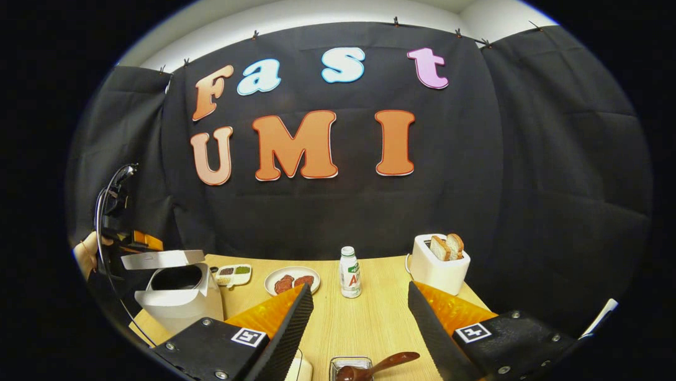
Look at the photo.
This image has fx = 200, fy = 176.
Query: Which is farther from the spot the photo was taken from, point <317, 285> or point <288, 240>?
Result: point <288, 240>
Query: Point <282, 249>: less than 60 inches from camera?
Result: yep
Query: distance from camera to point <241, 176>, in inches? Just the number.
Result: 32.8
